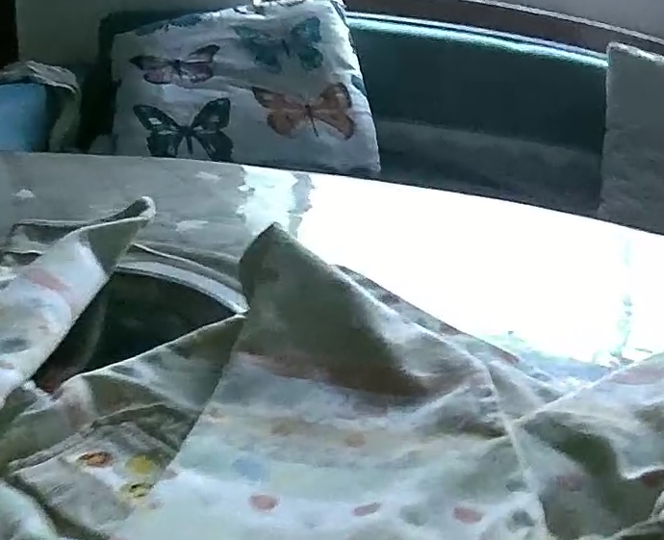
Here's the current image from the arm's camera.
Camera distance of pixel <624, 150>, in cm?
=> 170.6
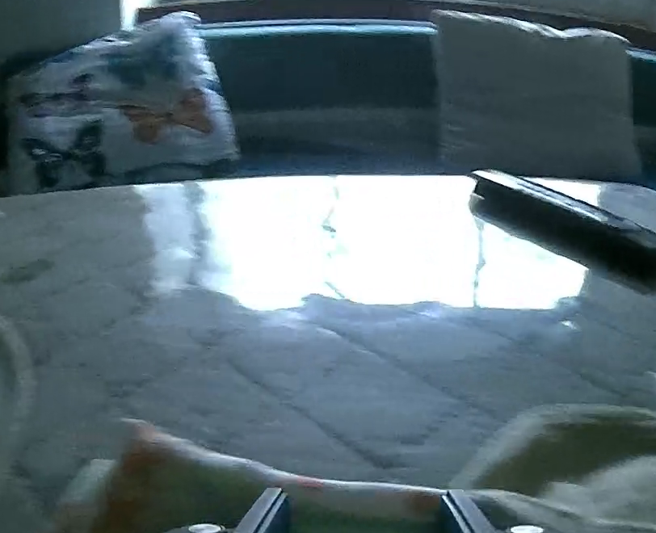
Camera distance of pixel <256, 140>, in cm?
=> 173.1
